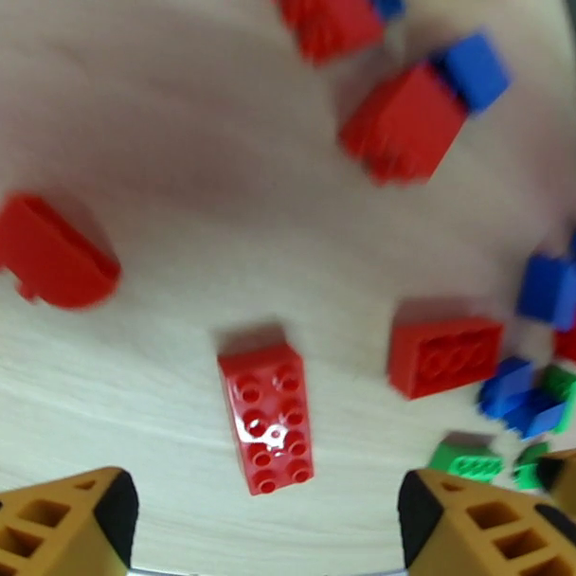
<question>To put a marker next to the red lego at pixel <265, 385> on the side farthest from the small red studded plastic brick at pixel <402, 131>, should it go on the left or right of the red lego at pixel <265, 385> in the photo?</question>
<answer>Left</answer>
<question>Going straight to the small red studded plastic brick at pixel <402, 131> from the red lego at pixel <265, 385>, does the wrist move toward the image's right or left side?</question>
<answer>Right</answer>
